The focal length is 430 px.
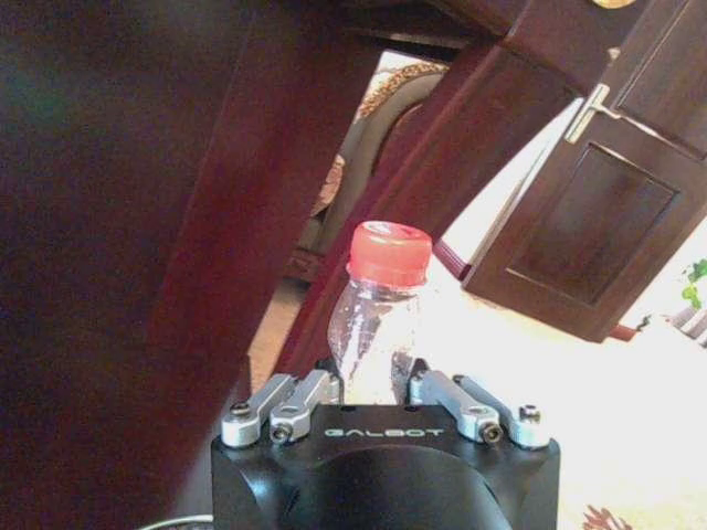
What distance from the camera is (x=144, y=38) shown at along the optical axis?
54.7 cm

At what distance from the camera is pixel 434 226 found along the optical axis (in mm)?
322

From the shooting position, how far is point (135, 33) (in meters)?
0.543

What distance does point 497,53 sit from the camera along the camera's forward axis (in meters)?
0.252

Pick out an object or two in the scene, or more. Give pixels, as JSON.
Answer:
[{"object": "bottle", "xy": [376, 320]}]

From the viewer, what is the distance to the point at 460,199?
30.9 centimetres

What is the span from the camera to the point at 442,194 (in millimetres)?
303
